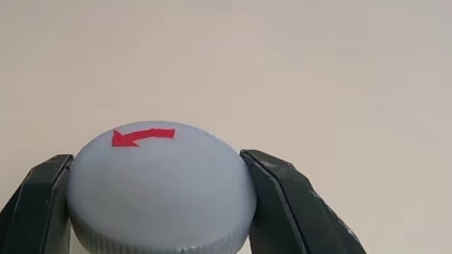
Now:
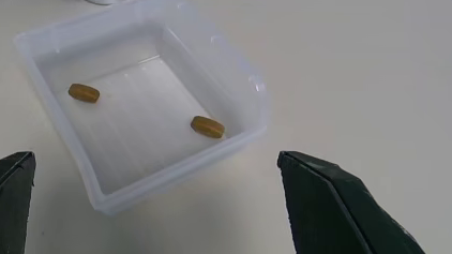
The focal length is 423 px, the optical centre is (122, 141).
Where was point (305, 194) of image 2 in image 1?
on the gripper
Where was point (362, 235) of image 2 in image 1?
on the gripper
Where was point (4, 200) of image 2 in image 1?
on the gripper
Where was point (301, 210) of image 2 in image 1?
on the gripper
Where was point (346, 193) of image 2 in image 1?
on the gripper
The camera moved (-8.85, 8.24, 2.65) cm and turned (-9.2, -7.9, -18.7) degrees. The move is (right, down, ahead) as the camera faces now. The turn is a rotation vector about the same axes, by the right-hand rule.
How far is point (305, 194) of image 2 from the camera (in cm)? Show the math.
In image 1: it moves with the camera, so can't triangulate
Depth ≈ 10.7 cm
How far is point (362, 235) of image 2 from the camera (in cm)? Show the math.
In image 1: it moves with the camera, so can't triangulate
Depth ≈ 8.3 cm
